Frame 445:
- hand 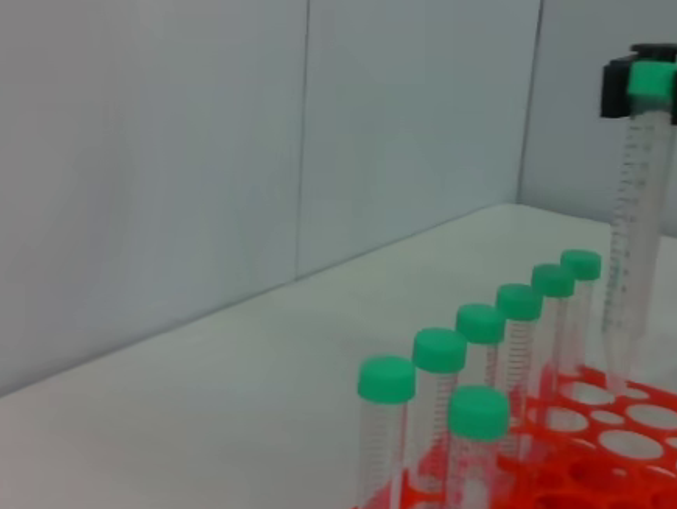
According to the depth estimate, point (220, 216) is 671 millimetres from the camera.
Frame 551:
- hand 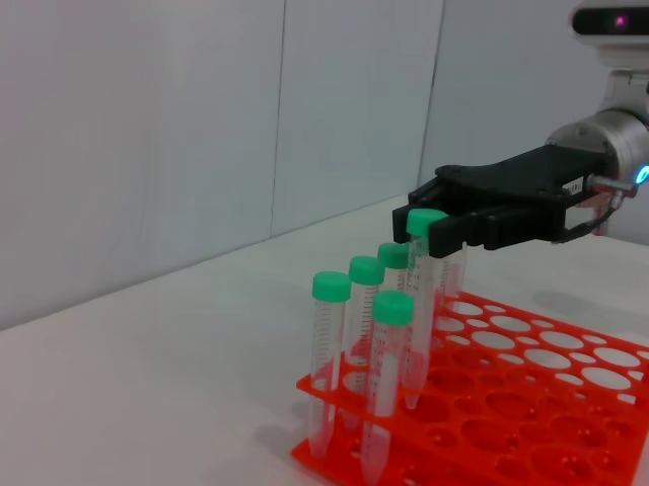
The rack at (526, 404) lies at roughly 352 millimetres from the camera.
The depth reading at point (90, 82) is 502 millimetres.
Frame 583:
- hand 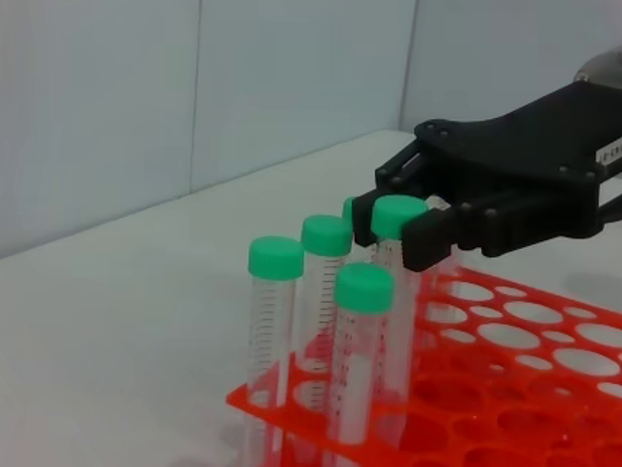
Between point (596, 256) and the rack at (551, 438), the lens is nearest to the rack at (551, 438).
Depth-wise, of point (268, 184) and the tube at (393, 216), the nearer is the tube at (393, 216).
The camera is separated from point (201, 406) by 440 millimetres.
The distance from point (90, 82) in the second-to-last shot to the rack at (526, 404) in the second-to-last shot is 403 millimetres.
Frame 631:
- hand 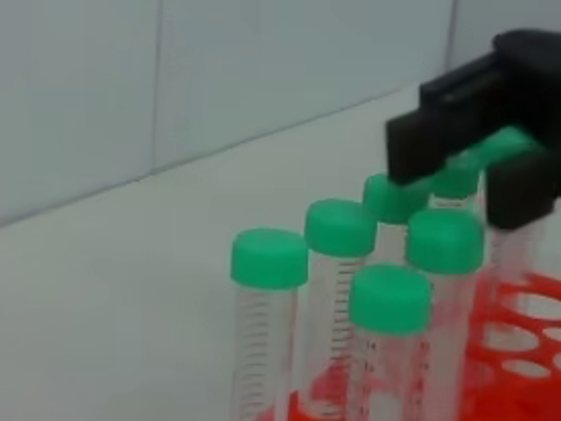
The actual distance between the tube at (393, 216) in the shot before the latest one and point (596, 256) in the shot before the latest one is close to 395 millimetres.
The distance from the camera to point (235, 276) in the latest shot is 332 millimetres.
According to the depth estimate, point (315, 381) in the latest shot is 380 millimetres from the camera.
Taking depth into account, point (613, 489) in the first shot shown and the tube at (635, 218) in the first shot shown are 124 millimetres apart.
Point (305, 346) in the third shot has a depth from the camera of 379 millimetres.
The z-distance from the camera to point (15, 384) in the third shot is 439 millimetres.
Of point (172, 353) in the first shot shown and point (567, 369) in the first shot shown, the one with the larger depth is point (172, 353) in the first shot shown.
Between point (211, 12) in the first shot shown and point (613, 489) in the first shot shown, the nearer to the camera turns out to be point (613, 489) in the first shot shown.
